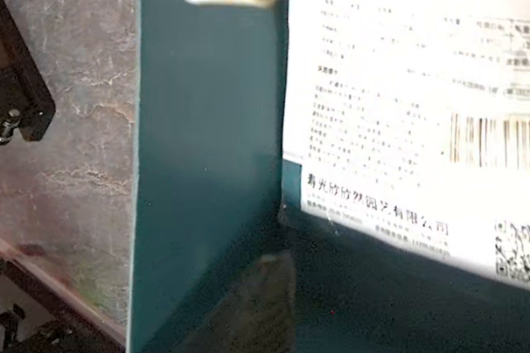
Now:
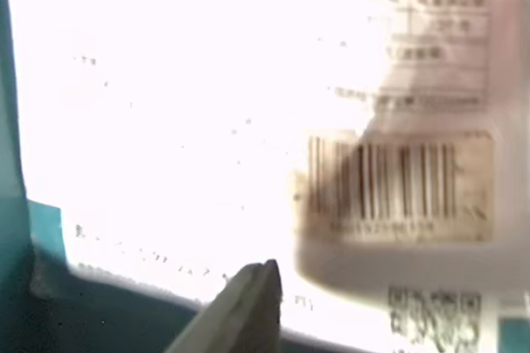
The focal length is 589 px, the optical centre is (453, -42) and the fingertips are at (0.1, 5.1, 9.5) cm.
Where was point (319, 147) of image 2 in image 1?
[457, 119]
